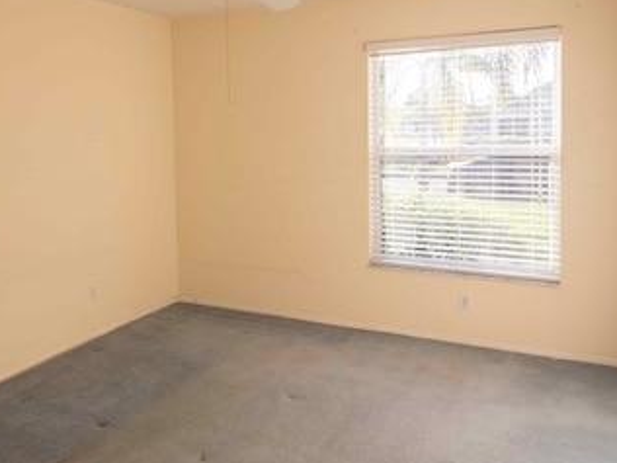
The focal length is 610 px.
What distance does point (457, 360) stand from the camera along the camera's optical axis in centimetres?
398

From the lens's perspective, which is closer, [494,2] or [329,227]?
[494,2]

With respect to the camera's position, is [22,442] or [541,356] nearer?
[22,442]

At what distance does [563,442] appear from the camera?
302 cm

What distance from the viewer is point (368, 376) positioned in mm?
3699

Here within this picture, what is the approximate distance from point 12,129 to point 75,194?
677 millimetres

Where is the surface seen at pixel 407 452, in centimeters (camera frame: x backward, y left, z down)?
(-287, -41, 96)

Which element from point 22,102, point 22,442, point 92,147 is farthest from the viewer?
point 92,147

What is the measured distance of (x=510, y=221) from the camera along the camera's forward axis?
412cm

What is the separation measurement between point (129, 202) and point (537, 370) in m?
2.95

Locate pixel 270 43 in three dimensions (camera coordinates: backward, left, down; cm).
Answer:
(-448, 30, -142)

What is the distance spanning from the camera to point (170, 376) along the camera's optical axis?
362 centimetres

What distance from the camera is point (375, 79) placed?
4272 millimetres

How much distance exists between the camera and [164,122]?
4.84 m

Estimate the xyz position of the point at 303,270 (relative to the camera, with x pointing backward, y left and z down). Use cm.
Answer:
(-470, 6, 28)

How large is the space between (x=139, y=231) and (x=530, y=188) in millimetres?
2790

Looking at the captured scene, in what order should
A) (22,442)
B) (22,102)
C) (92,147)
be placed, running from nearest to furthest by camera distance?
(22,442) → (22,102) → (92,147)

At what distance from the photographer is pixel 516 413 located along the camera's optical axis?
3292mm

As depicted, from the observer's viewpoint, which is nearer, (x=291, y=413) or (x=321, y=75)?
(x=291, y=413)

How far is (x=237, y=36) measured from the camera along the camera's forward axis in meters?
4.58

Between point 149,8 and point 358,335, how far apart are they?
2848 mm

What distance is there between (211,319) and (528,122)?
2.62 m

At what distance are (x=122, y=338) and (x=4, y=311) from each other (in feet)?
3.05
